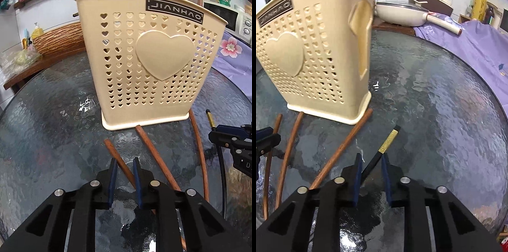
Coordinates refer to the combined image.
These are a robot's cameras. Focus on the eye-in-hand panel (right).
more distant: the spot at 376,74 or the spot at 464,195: The spot at 376,74
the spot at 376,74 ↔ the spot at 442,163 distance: 18.6 cm
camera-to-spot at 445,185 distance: 12.3 cm
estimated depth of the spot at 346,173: 8.7 cm
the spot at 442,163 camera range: 13.8 cm
